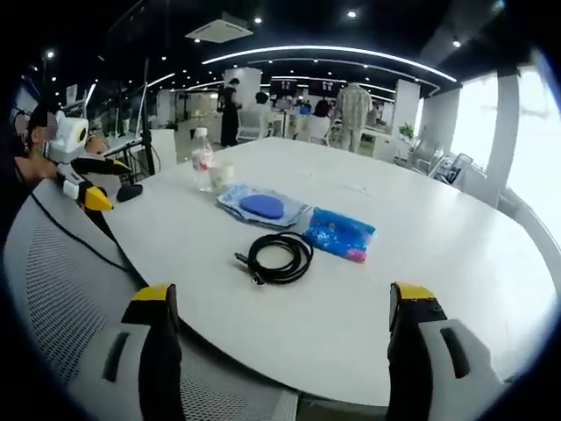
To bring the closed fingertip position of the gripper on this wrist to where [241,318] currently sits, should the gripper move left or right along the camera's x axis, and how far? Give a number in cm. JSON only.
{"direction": "left", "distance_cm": 6.6}

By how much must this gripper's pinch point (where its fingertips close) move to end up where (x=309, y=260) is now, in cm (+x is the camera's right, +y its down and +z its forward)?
(3.3, 3.4, 17.0)

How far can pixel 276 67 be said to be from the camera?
4632 millimetres

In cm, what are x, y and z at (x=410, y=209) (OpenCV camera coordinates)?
(41.5, 0.7, 50.3)

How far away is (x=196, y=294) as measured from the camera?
22.8cm

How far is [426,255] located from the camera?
0.317 meters

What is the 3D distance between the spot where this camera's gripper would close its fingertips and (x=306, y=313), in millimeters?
129

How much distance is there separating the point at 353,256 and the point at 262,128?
2.996m

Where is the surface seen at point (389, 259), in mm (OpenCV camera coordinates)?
(209, 103, 313)

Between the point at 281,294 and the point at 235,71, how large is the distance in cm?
625.9

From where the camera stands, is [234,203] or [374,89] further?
[374,89]

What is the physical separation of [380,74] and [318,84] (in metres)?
3.107

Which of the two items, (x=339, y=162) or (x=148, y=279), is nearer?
(x=148, y=279)

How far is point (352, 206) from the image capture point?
48.7 centimetres

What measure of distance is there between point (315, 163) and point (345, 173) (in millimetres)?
148

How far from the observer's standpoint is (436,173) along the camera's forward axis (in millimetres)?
1736

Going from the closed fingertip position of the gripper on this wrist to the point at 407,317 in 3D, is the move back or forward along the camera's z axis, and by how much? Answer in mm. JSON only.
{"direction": "back", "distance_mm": 65}

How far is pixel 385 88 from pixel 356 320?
6.089 metres

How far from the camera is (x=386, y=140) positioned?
2.608 m

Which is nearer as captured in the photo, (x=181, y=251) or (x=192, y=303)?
(x=192, y=303)

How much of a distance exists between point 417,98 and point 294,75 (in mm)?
3798

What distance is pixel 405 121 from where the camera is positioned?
405.3 centimetres

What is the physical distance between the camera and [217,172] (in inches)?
17.43

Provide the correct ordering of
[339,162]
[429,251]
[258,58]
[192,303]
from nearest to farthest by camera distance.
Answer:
[192,303], [429,251], [339,162], [258,58]

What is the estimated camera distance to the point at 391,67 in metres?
3.237

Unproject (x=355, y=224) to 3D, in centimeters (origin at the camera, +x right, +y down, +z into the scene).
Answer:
(13.9, 3.3, 34.0)

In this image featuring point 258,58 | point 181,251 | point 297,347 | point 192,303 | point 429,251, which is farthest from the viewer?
point 258,58
